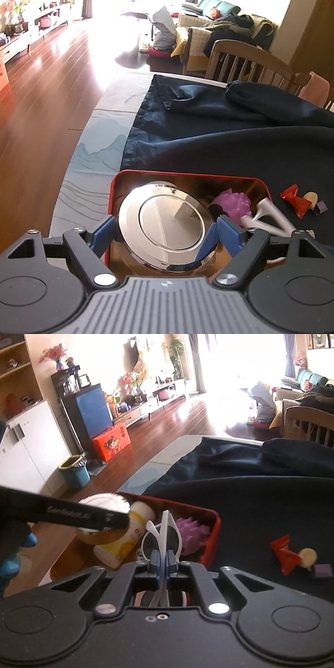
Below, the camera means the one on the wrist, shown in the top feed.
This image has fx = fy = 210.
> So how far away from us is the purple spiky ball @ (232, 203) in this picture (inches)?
around 8.9 in
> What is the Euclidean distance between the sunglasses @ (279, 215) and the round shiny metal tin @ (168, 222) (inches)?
around 3.7 in
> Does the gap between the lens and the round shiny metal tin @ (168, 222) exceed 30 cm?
no
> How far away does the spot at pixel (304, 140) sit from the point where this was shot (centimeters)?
around 37.7 cm
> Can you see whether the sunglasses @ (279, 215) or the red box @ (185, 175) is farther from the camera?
the red box
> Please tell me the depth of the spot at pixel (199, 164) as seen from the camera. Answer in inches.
around 12.0 in
